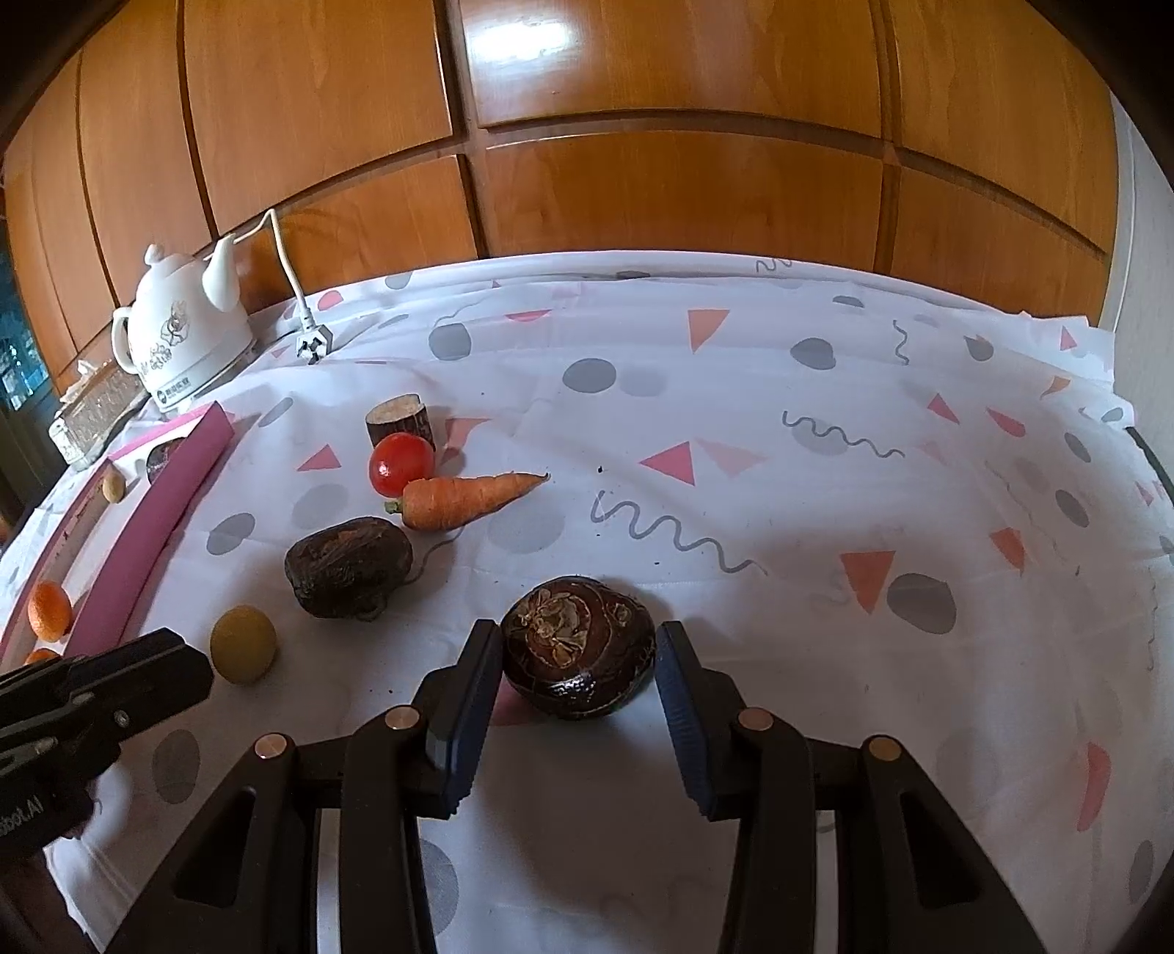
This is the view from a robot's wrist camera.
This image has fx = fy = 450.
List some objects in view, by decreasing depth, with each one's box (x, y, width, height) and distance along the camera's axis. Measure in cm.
white power plug: [233, 208, 100, 156]; 31.9 cm
brown cut root piece: [365, 393, 71, 58]; 19.7 cm
red cherry tomato: [369, 432, 65, 66]; 17.9 cm
orange carrot: [385, 473, 164, 59]; 16.5 cm
dark brown wrinkled vegetable: [285, 517, 128, 103]; 13.1 cm
yellow-brown round fruit: [209, 605, 68, 80]; 11.9 cm

